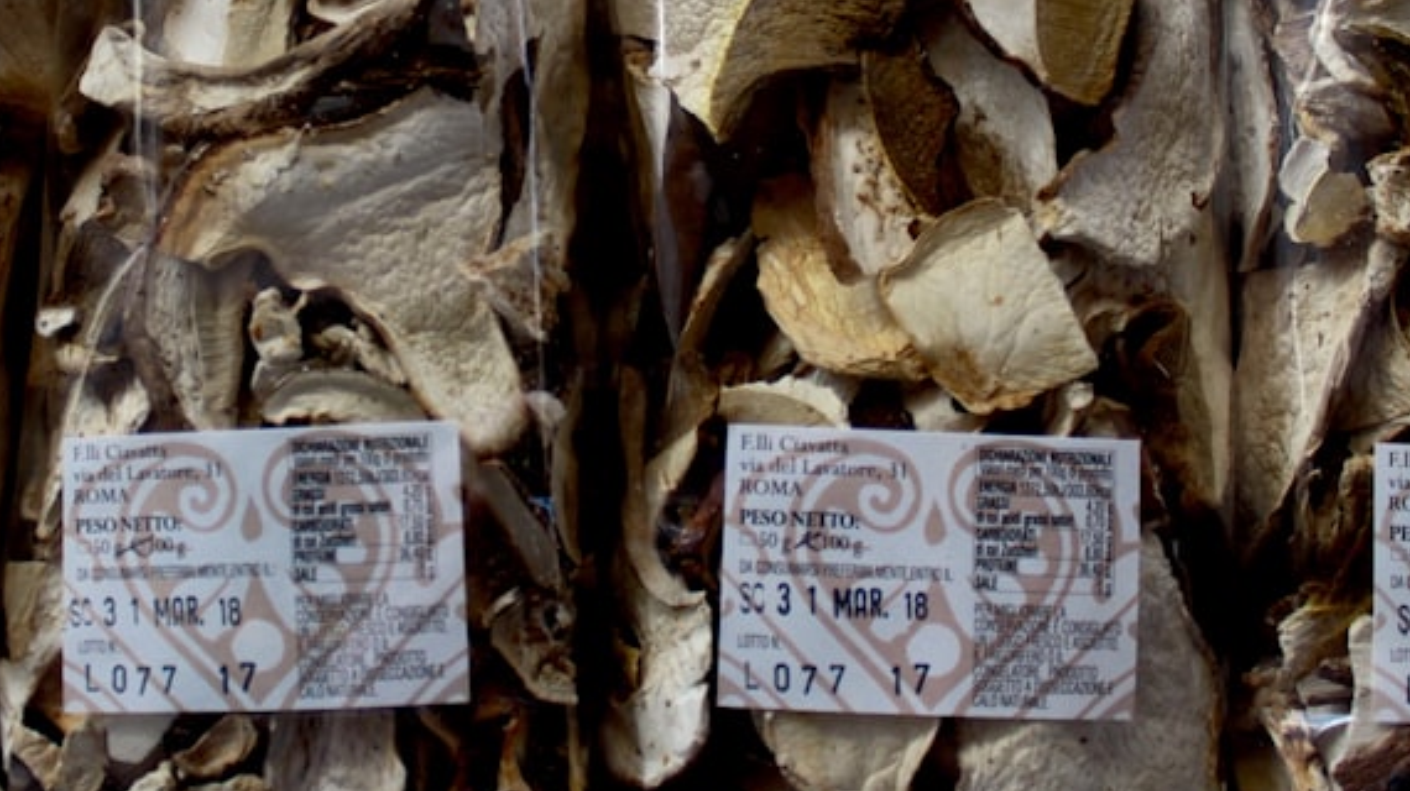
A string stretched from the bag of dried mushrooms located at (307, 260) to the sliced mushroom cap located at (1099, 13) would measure 0.142 m.
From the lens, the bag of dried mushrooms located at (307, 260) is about 0.452 m away.
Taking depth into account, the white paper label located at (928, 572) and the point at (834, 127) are 0.077 m apart.
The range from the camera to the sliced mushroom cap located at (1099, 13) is 0.465 m.
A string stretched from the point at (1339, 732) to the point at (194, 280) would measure 0.207 m.
